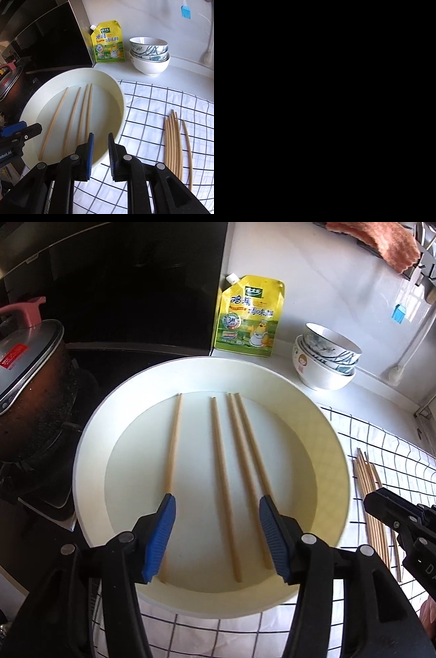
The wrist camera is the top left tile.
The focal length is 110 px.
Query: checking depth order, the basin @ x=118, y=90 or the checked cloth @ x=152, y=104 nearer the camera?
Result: The basin is in front.
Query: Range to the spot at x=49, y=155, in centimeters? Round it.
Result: Roughly 21 centimeters.
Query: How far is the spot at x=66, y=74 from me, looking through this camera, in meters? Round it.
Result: Maybe 0.30 meters.
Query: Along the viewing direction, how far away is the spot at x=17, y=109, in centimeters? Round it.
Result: That's 28 centimeters.
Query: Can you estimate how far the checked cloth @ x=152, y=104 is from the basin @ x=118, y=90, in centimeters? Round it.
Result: They're about 11 centimeters apart.
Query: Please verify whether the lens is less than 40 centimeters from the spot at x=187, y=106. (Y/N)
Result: Y
